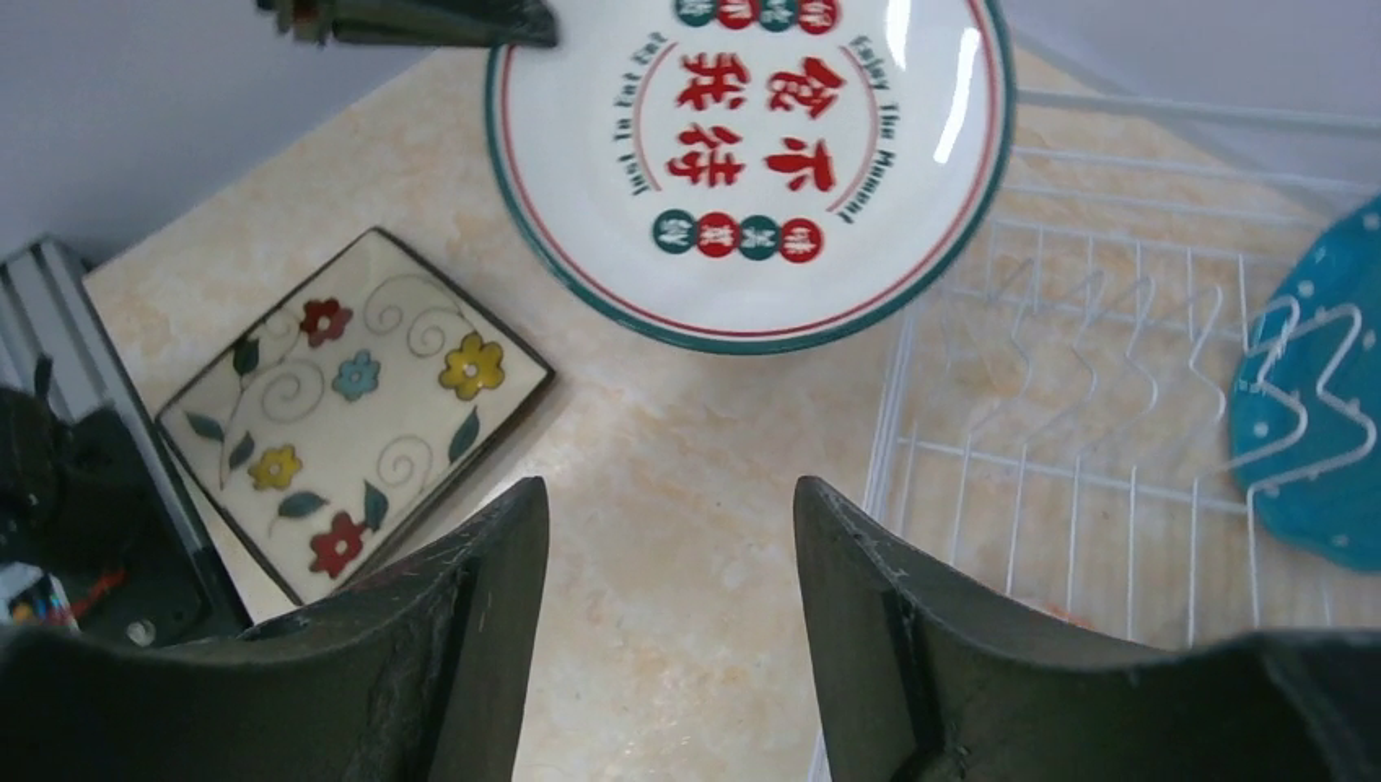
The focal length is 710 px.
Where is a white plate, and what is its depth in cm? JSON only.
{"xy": [740, 248], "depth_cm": 27.3}
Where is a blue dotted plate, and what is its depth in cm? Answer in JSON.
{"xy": [1306, 391], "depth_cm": 37.0}
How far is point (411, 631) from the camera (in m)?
0.074
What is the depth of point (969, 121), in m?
0.260
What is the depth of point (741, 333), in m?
0.258
